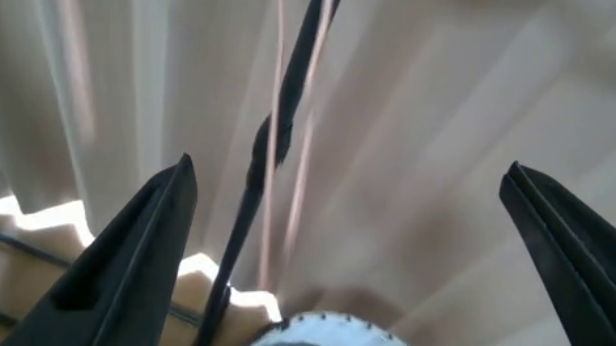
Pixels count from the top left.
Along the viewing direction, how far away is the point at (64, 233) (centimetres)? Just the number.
103.5

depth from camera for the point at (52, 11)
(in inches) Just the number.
23.6

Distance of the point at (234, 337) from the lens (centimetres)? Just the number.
102.2

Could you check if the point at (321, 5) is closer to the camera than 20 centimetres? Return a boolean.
false

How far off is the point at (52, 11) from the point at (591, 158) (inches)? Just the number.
30.1

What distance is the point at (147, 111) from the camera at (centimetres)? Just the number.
72.2

